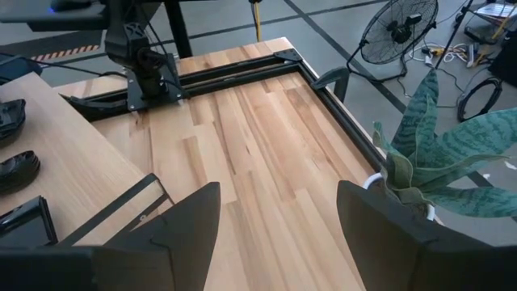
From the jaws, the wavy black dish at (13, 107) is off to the left as seen in the photo.
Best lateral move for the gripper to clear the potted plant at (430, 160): left.
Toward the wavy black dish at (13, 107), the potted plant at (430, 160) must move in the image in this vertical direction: up.
